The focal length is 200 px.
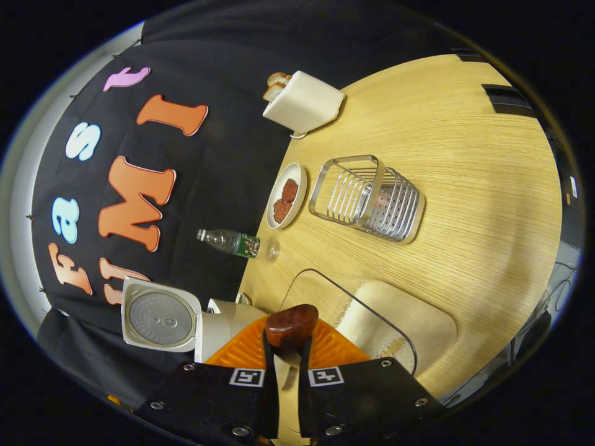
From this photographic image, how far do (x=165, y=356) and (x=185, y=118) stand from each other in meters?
1.364

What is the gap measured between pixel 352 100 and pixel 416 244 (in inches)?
16.17

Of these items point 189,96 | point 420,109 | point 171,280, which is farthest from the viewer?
point 171,280

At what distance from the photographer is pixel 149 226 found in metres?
0.627

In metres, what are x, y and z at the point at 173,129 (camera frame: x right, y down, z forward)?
(-0.470, -0.416, 0.578)

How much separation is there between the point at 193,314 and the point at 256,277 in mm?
267

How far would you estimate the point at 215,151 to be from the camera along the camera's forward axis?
2.214 ft

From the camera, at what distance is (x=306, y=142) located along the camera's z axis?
578 mm

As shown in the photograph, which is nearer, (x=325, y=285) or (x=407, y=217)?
(x=407, y=217)

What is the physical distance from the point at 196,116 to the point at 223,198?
40.8cm

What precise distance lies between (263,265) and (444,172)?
22.93 inches

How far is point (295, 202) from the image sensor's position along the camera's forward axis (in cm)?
46.8

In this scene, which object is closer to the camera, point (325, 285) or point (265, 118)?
point (325, 285)

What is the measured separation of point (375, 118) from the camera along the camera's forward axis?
0.308 metres

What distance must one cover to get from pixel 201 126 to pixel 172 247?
564mm

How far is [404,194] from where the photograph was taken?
0.183 metres

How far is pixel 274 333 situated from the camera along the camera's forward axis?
81 mm

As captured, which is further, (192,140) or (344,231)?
(192,140)

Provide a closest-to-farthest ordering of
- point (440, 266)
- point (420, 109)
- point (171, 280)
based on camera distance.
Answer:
point (440, 266) → point (420, 109) → point (171, 280)

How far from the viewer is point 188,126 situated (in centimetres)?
60.0

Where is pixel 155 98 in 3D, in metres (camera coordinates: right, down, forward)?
(-0.568, -0.590, 0.492)

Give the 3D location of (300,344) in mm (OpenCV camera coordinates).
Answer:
(3, 69, 83)

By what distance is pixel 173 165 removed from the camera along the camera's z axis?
24.29 inches
